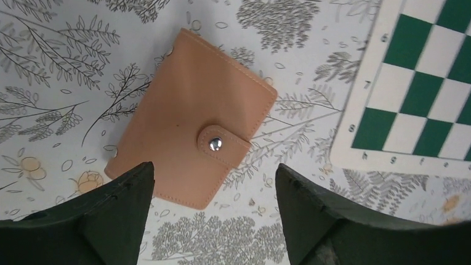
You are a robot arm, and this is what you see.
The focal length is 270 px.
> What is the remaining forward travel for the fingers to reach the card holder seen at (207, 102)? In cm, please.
Roughly 4.3 centimeters.
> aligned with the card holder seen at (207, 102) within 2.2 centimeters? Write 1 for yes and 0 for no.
1
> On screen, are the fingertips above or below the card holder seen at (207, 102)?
Below.
